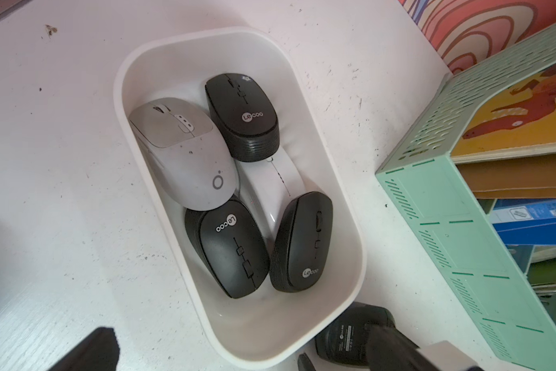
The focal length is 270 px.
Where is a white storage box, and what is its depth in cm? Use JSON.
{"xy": [275, 319], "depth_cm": 25.3}
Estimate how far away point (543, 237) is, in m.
0.279
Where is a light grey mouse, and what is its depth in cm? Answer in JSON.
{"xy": [179, 138], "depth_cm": 21.4}
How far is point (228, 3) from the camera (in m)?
0.315
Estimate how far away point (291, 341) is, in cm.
21.7
